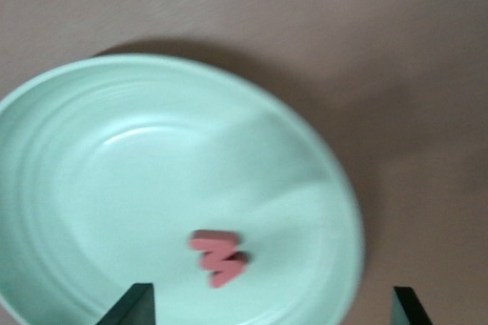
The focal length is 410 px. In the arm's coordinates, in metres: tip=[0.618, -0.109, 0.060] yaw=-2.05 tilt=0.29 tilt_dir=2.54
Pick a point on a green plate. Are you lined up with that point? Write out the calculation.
Green plate: at (307, 180)
Where the gripper would land: (283, 230)
Gap right in the picture: about 0.013 m
Gap up in the picture: about 0.033 m
Picture right, in the arm's axes = (cos(yaw), sin(yaw)) = (cos(-2.05), sin(-2.05)) = (-0.461, -0.887)
Picture up, in the arm's axes = (-sin(yaw), cos(yaw)) = (0.887, -0.461)
Move = gap right * picture right + gap up * picture up = 0.013 * (-0.461, -0.887) + 0.033 * (0.887, -0.461) = (0.023, -0.027) m
New position = tip + move = (0.618, -0.109) + (0.023, -0.027) = (0.641, -0.136) m
Length of the move = sqrt(0.023^2 + (-0.027)^2) = 0.035 m
Lined up (within 0.02 m)? 0.035 >= 0.02, so no
